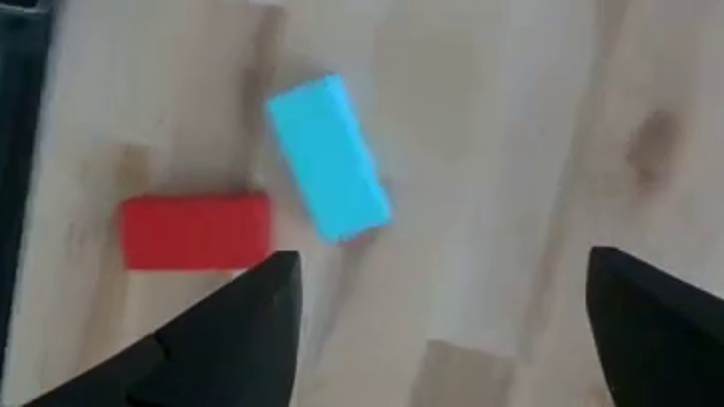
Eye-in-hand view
In the photo, the teal block located at (325, 151) is found to the left of the gripper.
The axial distance from the jaws to the red block located at (191, 231) is 142 millimeters.
Measured left/right from the fingertips, the red block located at (191, 231) sits 91 millimeters to the left.
